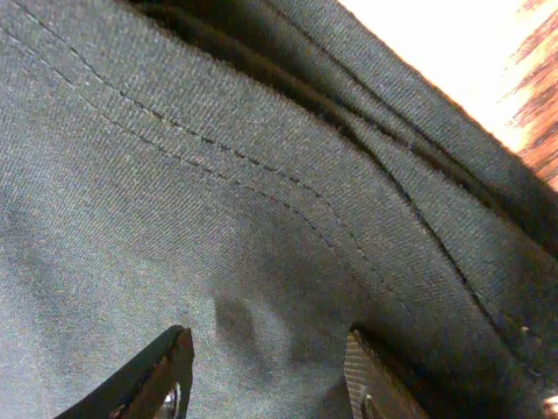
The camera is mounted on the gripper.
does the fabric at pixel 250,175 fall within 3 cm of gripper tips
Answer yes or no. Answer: no
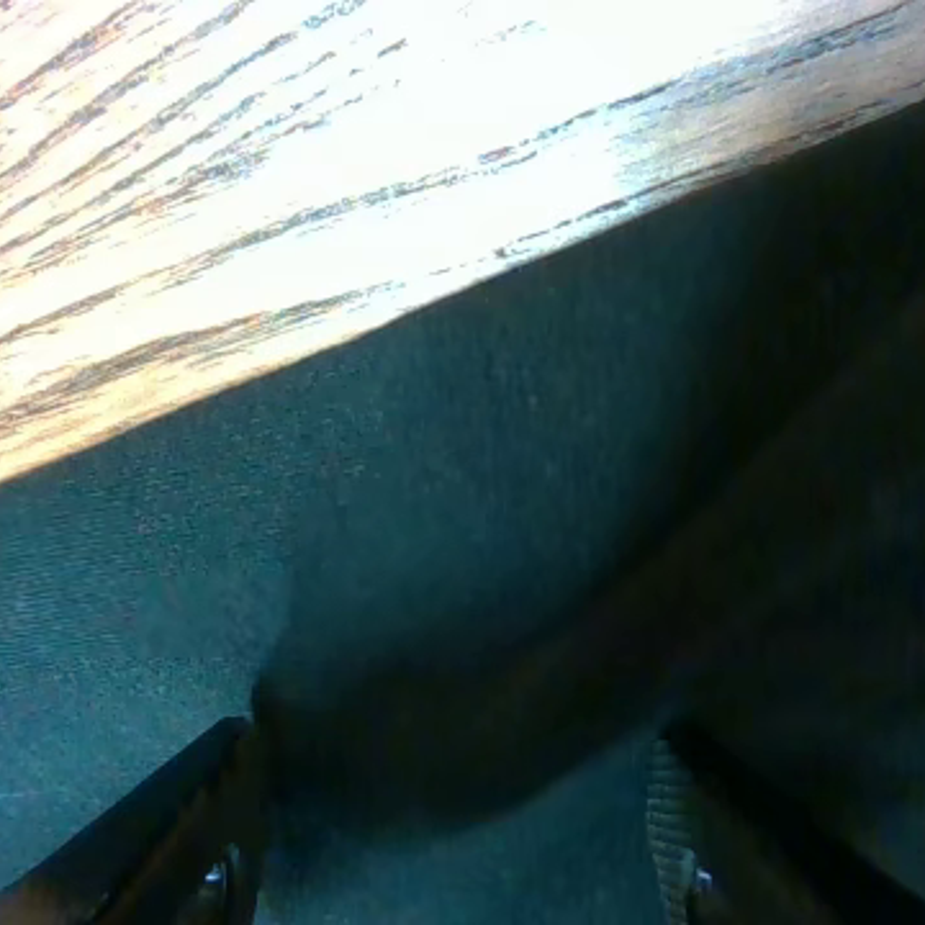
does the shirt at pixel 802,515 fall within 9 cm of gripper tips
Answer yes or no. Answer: yes
